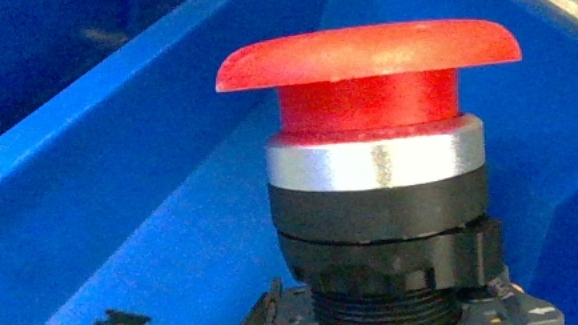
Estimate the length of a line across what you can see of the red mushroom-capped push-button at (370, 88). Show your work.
Actual size ≈ 1.3 cm
Opposite edges: (363, 27), (375, 129)
Size in pixels = √((375 − 363)² + (129 − 27)²) = 103 px
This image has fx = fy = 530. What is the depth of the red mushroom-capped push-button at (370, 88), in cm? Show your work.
Depth = focal length × actual size / size in pixels = 530 × 1.3 / 103 = 6.7 cm
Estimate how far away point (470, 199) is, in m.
0.07
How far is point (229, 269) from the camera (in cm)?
40.1
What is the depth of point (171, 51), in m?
0.29
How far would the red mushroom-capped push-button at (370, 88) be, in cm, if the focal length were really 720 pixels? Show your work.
Depth = focal length × actual size / size in pixels = 720 × 1.3 / 103 = 9.1 cm
